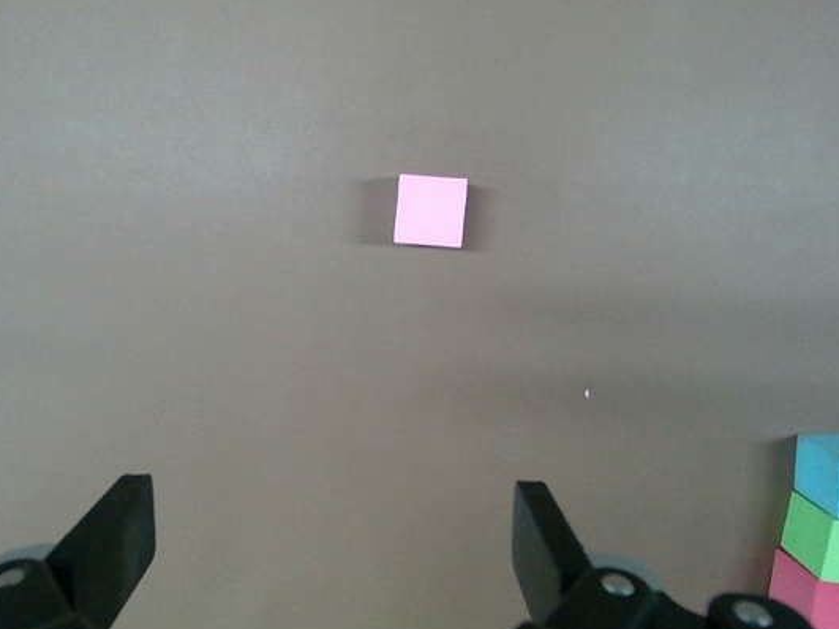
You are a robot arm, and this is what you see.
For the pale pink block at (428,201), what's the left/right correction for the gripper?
right 58 mm
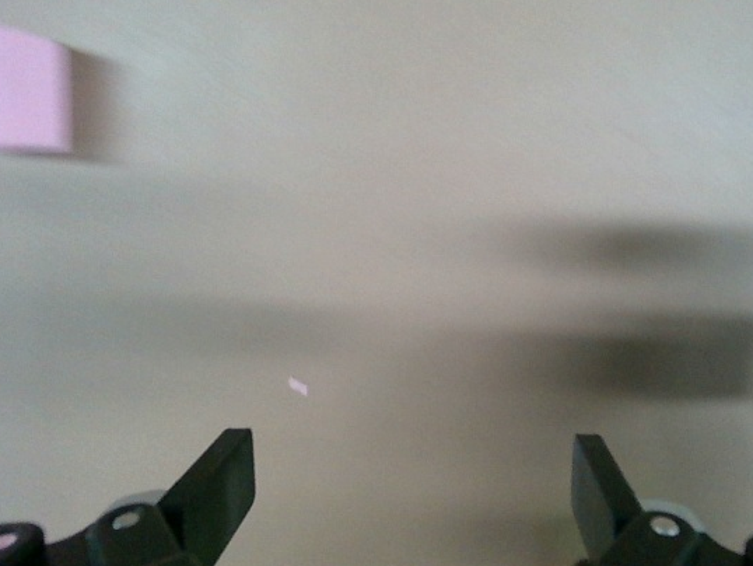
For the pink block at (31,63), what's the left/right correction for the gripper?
left 211 mm
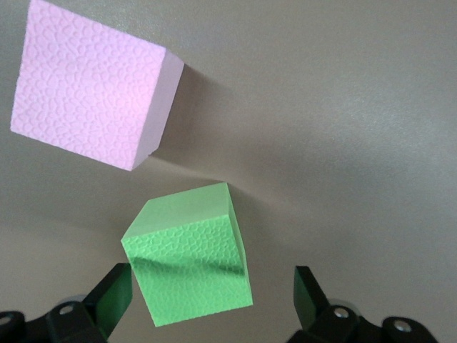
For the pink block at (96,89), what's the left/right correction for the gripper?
left 50 mm
